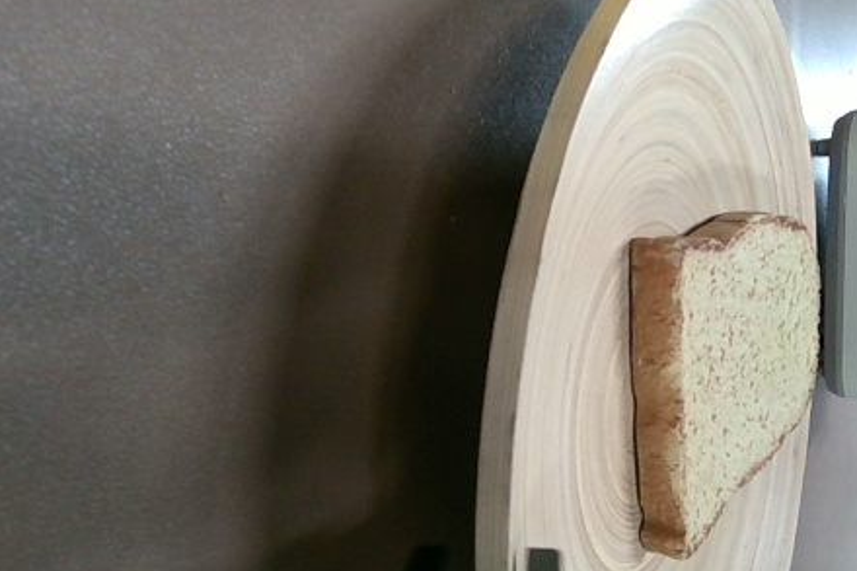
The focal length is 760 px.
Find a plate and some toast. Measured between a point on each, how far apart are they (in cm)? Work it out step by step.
Plate: pixel (684, 152), depth ≈ 27.4 cm
Toast: pixel (733, 365), depth ≈ 29.2 cm
Difference in the image plane ≈ 8.1 cm
Depth difference = 29.2 − 27.4 = 1.8 cm
Straight-line distance = √(difference in the image plane² + depth difference²) = √(8.1² + 1.8²) = 8.3 cm
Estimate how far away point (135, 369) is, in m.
0.120
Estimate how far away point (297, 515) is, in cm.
15.2
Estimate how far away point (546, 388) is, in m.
0.196
